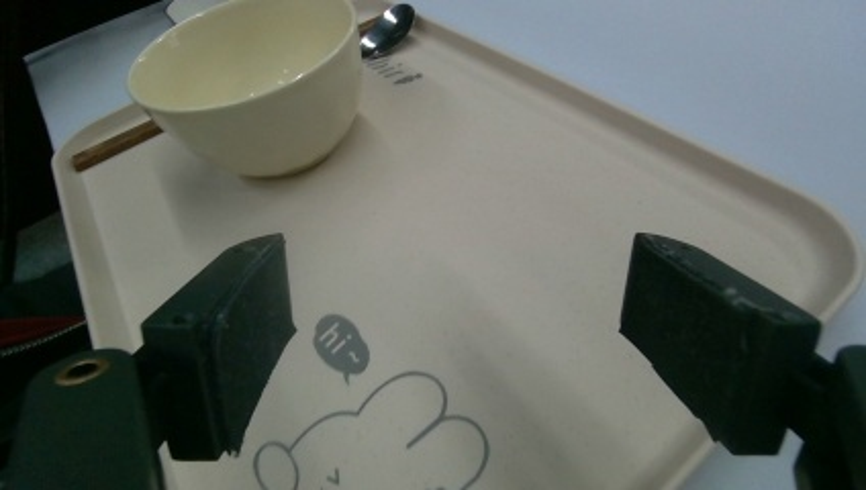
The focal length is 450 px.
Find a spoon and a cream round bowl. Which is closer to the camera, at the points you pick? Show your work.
Spoon: at (382, 31), depth ~ 32.1 cm
Cream round bowl: at (244, 80), depth ~ 28.2 cm
Compare the depths: 28.2 < 32.1
Answer: cream round bowl
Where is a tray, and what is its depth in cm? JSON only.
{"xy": [460, 223], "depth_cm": 21.4}
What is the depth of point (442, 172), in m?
0.24
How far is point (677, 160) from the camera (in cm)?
21.3
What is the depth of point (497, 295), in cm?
18.6
